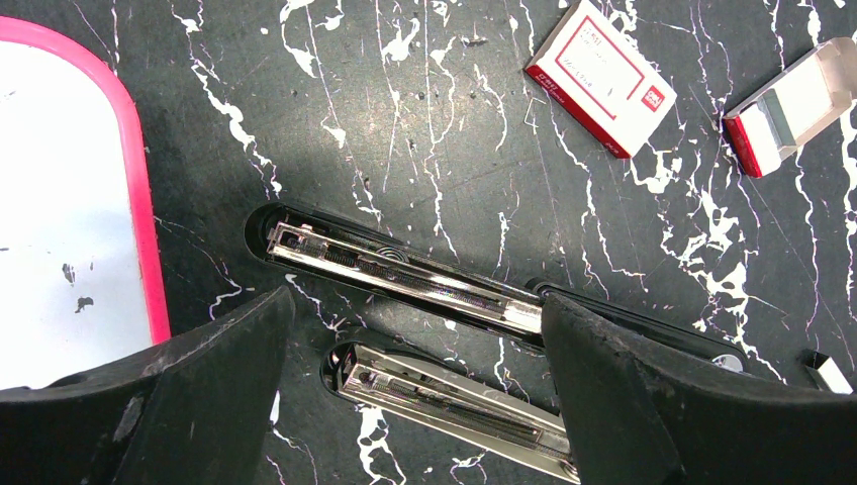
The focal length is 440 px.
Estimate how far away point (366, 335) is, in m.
0.21
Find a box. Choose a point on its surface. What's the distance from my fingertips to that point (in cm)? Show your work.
Where the fingertips would meet: pixel (413, 298), depth ≈ 14.9 cm
Box: pixel (587, 66), depth ≈ 20.1 cm
Ahead = object depth - fingertip depth = 20.1 - 14.9 = 5.2 cm
Right of the fingertips ≈ 8.0 cm
Down from the fingertips ≈ -10.1 cm
Straight-line distance = √(ahead² + right² + down²) = √(5.2² + 8.0² + (-10.1)²) = 13.9 cm
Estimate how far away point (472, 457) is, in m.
0.24
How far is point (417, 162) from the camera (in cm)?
20.3
